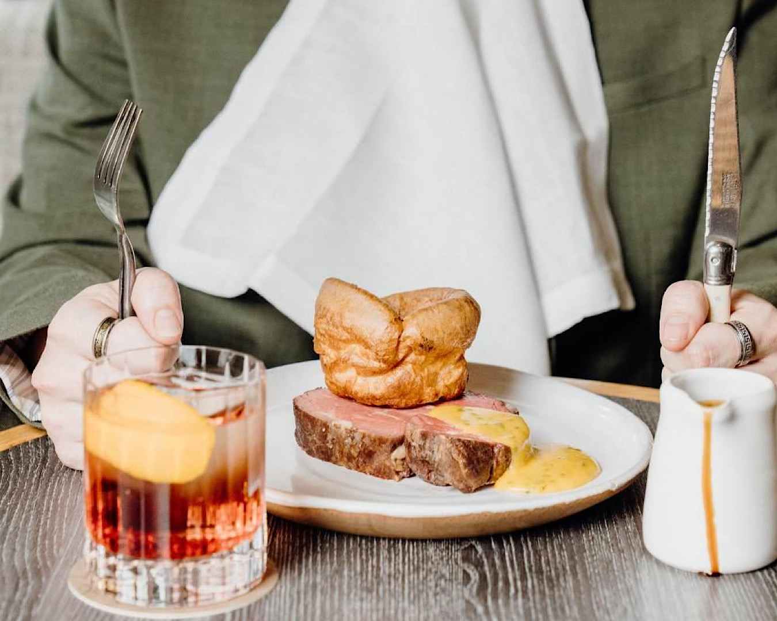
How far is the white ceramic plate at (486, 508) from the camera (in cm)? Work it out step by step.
Opposite edges: (266, 446), (651, 455)
True size ≈ 18.6 cm
Apparent size = √((651 − 266)² + (455 − 446)²) = 385 px
Focal length ≈ 1710 px
Depth = focal length × true size ÷ apparent size = 1710 × 18.6 ÷ 385 = 82.6 cm
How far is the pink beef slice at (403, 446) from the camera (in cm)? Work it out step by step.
Opposite edges: (295, 439), (510, 448)
True size ≈ 10.6 cm
Apparent size = √((510 − 295)² + (448 − 439)²) = 215 px
Depth = focal length × true size ÷ apparent size = 1710 × 10.6 ÷ 215 = 84.3 cm
